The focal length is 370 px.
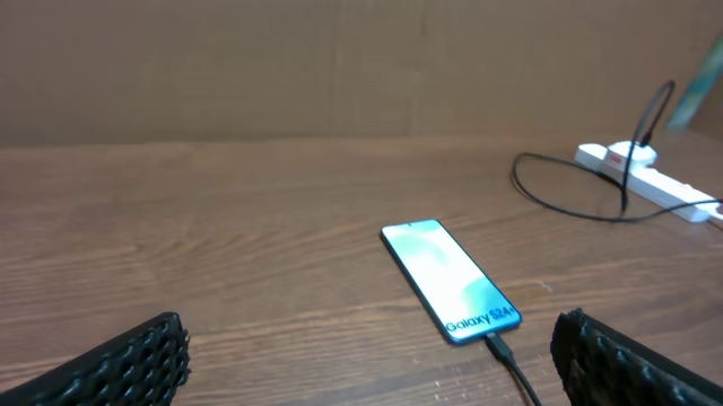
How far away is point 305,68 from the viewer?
573 millimetres

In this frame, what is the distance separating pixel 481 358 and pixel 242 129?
488 mm

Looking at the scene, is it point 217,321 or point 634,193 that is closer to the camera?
point 217,321

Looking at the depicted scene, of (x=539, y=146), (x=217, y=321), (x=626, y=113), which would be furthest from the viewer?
(x=626, y=113)

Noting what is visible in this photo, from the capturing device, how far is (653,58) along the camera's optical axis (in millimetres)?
747

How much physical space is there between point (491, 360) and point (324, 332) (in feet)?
0.446

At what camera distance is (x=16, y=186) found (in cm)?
43.1

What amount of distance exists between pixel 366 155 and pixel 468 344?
36.0cm

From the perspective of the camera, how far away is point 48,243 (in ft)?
1.167

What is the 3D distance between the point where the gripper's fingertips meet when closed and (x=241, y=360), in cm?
21.5

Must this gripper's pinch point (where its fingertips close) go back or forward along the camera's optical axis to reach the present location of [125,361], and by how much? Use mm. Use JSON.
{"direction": "back", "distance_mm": 26}

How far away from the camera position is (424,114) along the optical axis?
671 mm

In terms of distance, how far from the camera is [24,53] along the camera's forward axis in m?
0.477

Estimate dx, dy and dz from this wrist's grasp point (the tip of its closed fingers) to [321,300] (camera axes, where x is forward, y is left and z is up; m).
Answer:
(0.233, 0.036, -0.053)

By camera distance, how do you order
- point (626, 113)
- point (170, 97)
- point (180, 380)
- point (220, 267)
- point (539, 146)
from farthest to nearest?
point (626, 113), point (539, 146), point (170, 97), point (220, 267), point (180, 380)

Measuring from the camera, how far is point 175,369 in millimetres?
88

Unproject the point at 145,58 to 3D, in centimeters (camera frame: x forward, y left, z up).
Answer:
(51.2, 30.6, 20.5)

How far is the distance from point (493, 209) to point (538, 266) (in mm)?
111

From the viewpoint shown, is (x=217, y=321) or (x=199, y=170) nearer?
(x=217, y=321)

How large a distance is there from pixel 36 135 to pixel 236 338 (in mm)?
491

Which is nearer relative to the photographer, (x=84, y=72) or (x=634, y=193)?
(x=84, y=72)

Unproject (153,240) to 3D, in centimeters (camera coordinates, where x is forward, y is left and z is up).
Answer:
(37.3, 21.4, -3.8)

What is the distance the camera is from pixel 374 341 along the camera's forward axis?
0.975ft

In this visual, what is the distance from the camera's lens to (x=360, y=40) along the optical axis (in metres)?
0.572

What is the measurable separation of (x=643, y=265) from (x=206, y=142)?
2.007ft

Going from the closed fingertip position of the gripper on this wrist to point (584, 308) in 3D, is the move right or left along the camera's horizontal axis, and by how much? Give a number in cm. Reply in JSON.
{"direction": "right", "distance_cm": 21.4}

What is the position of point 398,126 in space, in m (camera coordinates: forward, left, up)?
(0.670, -0.065, 0.140)
